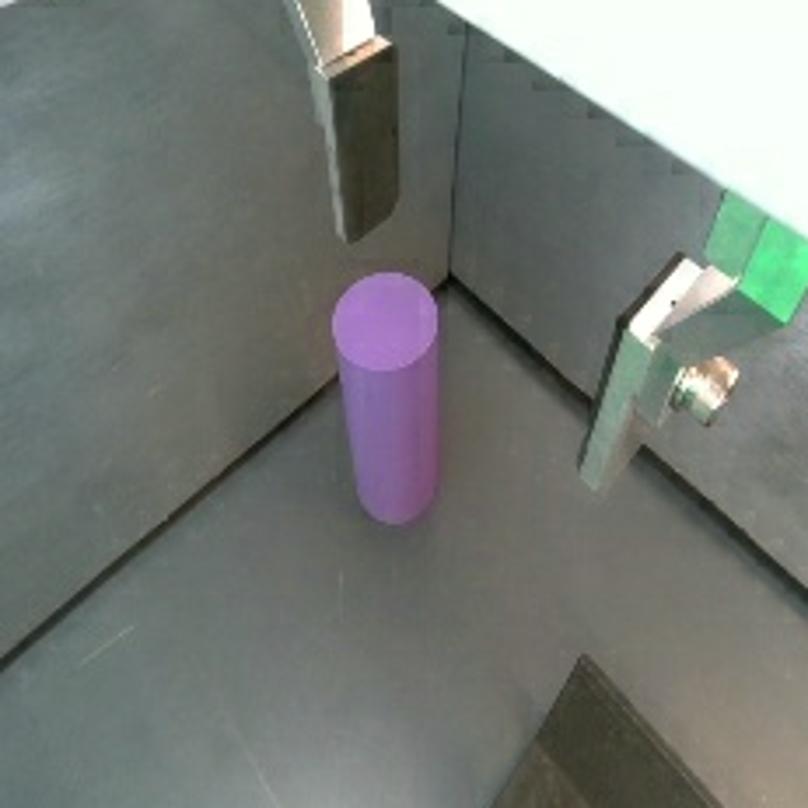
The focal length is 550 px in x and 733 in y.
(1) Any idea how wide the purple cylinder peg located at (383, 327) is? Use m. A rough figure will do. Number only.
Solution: 0.04
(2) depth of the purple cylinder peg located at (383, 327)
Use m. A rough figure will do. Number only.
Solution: 0.26
